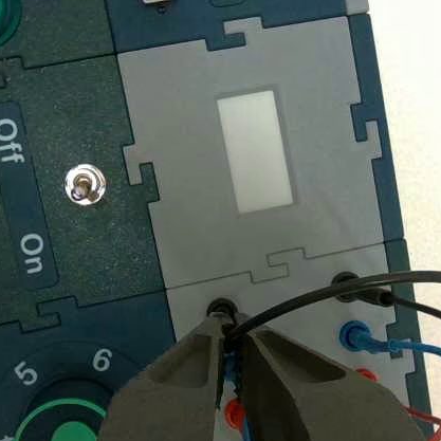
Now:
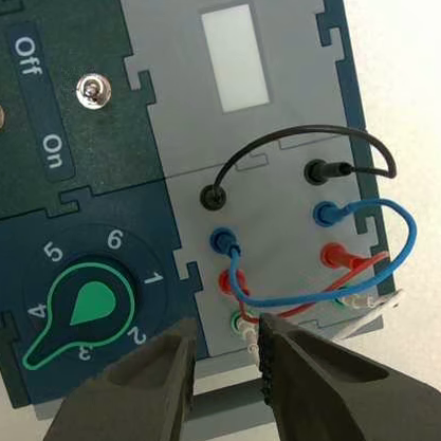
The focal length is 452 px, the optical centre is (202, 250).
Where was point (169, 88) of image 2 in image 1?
[175, 183]
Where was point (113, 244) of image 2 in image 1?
[99, 366]
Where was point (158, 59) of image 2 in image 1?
[163, 150]
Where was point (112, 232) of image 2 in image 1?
[99, 351]
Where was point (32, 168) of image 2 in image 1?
[5, 273]
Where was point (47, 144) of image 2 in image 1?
[25, 245]
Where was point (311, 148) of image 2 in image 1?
[341, 258]
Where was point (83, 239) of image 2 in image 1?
[63, 359]
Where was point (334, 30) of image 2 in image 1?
[371, 123]
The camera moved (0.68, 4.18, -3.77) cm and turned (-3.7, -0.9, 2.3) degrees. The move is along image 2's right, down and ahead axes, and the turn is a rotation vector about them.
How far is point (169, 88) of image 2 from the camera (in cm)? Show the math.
Match in image 1: (175, 183)
Lens distortion: small
With the camera's turn undone = (175, 183) rotated by (3.7, 0.9, -2.3) degrees = (179, 154)
Parallax in y = 154 - 88 = 66 px
Pixels from centre = 154 - 250 = -96 px
Depth = (focal length * move down - pixels from centre * move ahead) / parallax = (452 * 4.18 - (-96) * (-3.77)) / 66 = (1889.36 - 361.92) / 66 = 1527.44 / 66 = 23.1 cm
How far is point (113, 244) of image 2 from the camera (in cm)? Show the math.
Match in image 1: (99, 366)
Lens distortion: small
With the camera's turn undone = (99, 366) rotated by (3.7, 0.9, -2.3) degrees = (112, 339)
Parallax in y = 339 - 244 = 95 px
Pixels from centre = 339 - 250 = 89 px
Depth = (focal length * move down - pixels from centre * move ahead) / parallax = (452 * 4.18 - 89 * (-3.77)) / 95 = (1889.36 - (-335.53)) / 95 = 2224.89 / 95 = 23.4 cm
